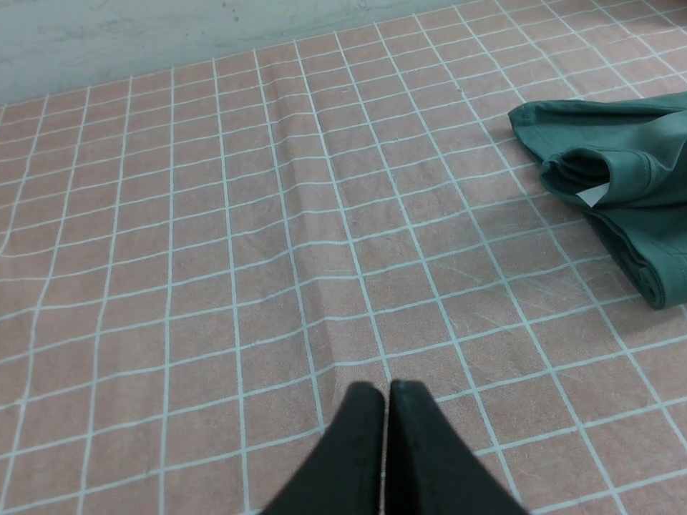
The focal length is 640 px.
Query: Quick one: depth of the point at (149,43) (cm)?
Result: 76.4 cm.
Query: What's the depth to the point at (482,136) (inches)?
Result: I'd estimate 22.5 in.
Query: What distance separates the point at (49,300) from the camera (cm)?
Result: About 50.5 cm from the camera.
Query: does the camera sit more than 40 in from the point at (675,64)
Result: no
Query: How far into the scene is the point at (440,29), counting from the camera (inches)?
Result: Its depth is about 28.8 in.
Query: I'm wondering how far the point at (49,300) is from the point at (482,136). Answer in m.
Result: Just about 0.381 m.
